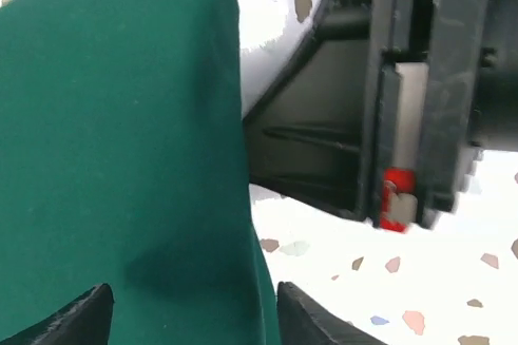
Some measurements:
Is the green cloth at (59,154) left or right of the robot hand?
Left

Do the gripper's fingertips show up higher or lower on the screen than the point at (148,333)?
Higher

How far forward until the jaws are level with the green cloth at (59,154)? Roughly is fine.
Approximately 2 inches

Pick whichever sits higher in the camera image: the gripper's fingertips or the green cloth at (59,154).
The green cloth at (59,154)

